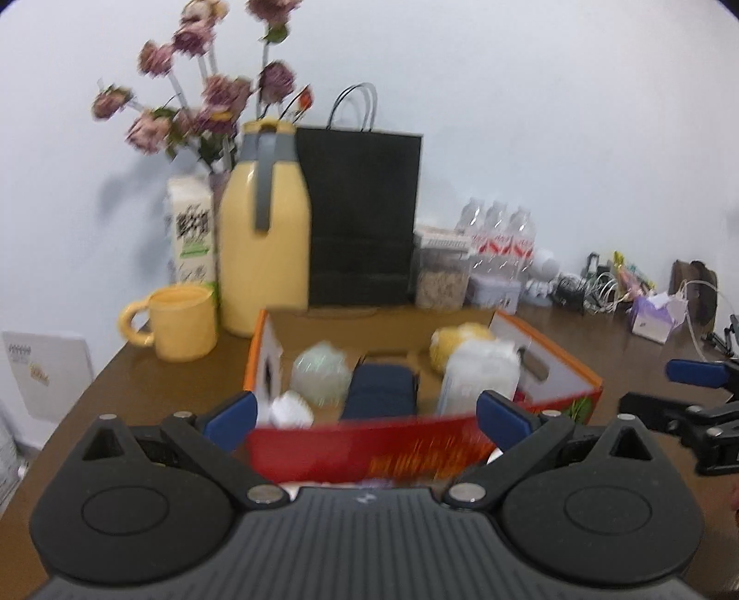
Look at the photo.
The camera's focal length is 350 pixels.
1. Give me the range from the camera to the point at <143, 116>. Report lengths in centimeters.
37.5
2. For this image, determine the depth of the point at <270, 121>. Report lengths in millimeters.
398
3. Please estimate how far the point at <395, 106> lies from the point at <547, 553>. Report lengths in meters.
0.755
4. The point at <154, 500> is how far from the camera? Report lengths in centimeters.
4.9
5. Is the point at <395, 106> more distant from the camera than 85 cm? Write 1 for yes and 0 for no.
0
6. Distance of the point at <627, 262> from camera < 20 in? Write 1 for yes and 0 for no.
0
